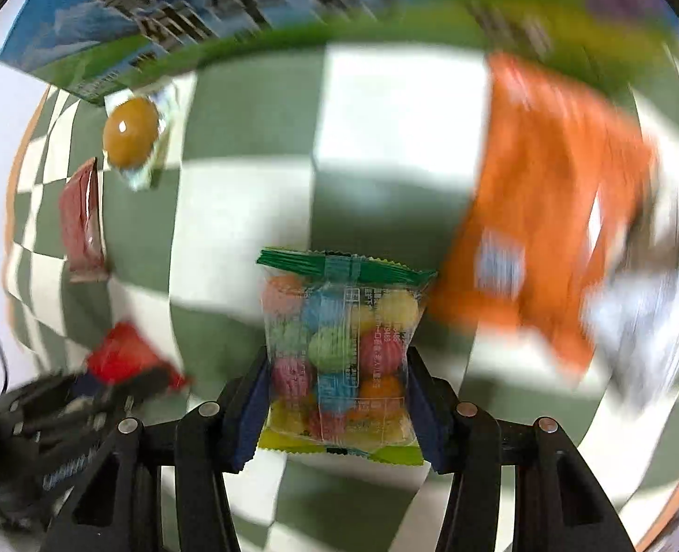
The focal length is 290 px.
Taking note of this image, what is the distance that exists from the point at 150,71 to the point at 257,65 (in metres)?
0.09

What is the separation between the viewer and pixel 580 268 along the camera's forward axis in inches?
3.33

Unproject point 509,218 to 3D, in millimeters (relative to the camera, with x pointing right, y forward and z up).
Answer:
(63, 93, 22)

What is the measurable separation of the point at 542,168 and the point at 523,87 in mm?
38

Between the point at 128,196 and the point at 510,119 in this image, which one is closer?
the point at 510,119

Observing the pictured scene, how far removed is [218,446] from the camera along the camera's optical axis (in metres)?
0.06

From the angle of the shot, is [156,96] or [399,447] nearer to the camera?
[399,447]

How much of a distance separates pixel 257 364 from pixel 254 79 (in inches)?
5.34

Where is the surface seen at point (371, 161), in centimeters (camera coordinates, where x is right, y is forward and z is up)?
(1.3, 11.1, 4.7)

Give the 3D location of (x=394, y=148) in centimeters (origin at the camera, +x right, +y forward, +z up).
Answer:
(2.2, 10.8, 5.2)

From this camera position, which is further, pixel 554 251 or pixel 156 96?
pixel 156 96

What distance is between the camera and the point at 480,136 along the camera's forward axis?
97 mm

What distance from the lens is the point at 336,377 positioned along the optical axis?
0.311 feet

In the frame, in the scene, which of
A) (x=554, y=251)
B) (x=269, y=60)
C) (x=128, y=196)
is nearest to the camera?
(x=554, y=251)

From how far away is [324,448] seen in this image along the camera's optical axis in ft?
0.33

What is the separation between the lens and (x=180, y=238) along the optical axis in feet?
0.47

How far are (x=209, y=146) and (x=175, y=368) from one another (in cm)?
13.3

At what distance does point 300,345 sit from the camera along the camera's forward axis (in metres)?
0.10

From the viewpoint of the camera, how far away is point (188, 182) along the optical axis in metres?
0.14

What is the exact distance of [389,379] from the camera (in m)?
0.10

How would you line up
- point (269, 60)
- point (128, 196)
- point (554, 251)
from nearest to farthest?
point (554, 251) < point (269, 60) < point (128, 196)

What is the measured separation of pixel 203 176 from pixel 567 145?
0.570 feet

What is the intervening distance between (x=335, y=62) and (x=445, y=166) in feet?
0.23
